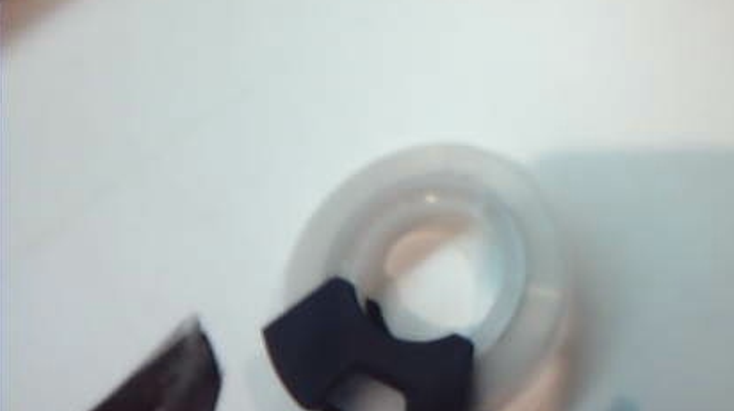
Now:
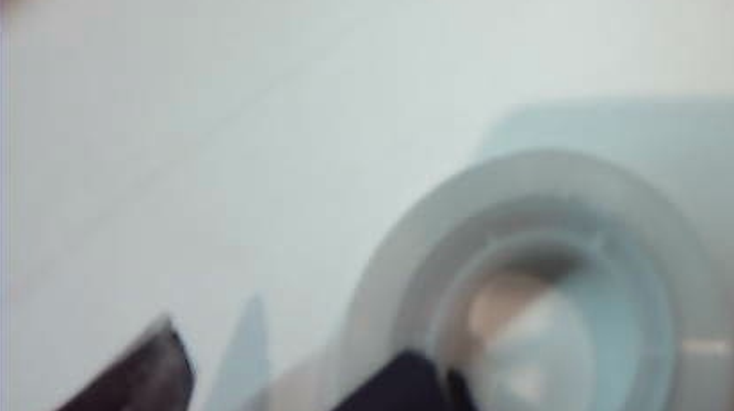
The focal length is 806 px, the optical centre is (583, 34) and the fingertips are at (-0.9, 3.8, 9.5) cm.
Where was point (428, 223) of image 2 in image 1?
[356, 191]
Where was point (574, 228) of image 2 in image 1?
[463, 198]
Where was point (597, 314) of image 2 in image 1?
[478, 259]
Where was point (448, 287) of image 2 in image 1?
[368, 235]
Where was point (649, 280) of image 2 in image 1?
[512, 234]
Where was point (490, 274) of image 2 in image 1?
[402, 230]
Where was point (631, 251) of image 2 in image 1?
[502, 215]
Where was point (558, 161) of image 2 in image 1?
[456, 150]
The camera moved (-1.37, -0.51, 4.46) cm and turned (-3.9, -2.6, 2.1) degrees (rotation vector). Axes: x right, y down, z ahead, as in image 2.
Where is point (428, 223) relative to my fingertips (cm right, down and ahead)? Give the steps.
In image 1: (356, 191)
Lens distortion: small
Without the rotation = (356, 191) rotated by (3.9, 2.6, -2.1) degrees = (402, 141)
Disparity in y = 141 − 223 = -82 px
Pixels from centre = 141 − 34 = 107 px
Depth = (focal length × move down − pixels from centre × move ahead) ÷ disparity = (806 × (-0.51) − 107 × 4.46) ÷ (-82) = (-411.06 − 477.22) ÷ (-82) = -888.28 ÷ (-82) = 10.8 cm
Right of the camera = (x − centre x) × depth ÷ focal length = (428 − 583) × 10.8 ÷ 806 = -2.1 cm
Down from the camera = (y − centre y) × depth ÷ focal length = (223 − 34) × 10.8 ÷ 806 = 2.5 cm
From the fingertips = (right, down, depth) − fingertips = (-2.1, 2.5, 10.8) − (-0.9, 3.8, 9.5) = (-1.2, -1.3, 1.3) cm
Is that point where the fingertips would close? no
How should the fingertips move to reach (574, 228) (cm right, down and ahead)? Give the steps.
In image 1: (463, 198)
Lens distortion: small
Without the rotation = (463, 198) rotated by (3.9, 2.6, -2.1) degrees = (506, 144)
Disparity in y = 144 − 228 = -84 px
Pixels from centre = 144 − 34 = 110 px
Depth = (focal length × move down − pixels from centre × move ahead) ÷ disparity = (806 × (-0.51) − 110 × 4.46) ÷ (-84) = (-411.06 − 490.6) ÷ (-84) = -901.66 ÷ (-84) = 10.7 cm
Right of the camera = (x − centre x) × depth ÷ focal length = (574 − 583) × 10.7 ÷ 806 = -0.1 cm
Down from the camera = (y − centre y) × depth ÷ focal length = (228 − 34) × 10.7 ÷ 806 = 2.6 cm
From the fingertips = (right, down, depth) − fingertips = (-0.1, 2.6, 10.7) − (-0.9, 3.8, 9.5) = (0.8, -1.2, 1.2) cm
Is that point where the fingertips would close? no
